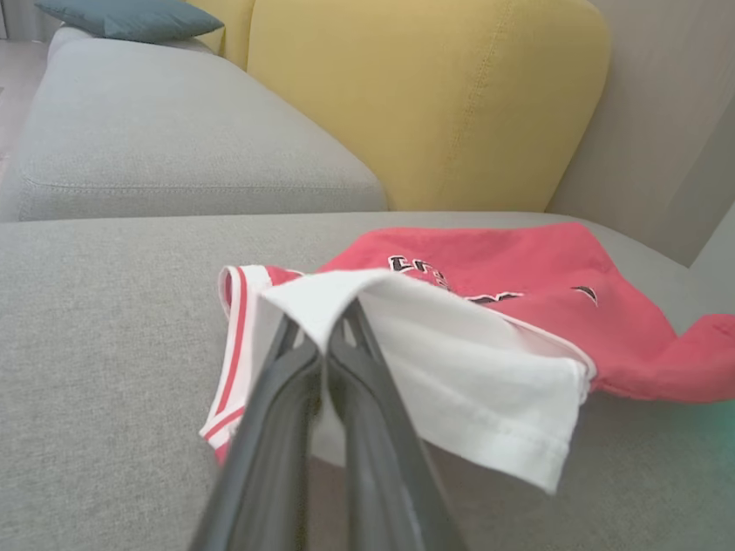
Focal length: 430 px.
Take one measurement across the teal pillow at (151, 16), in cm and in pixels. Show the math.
Actual size ≈ 65.3 cm
Opposite edges: (36, 2), (223, 25)
Apparent size = √((223 − 36)² + (25 − 2)²) = 188 px
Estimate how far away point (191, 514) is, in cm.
17.1
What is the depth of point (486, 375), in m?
0.124
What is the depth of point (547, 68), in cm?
62.4
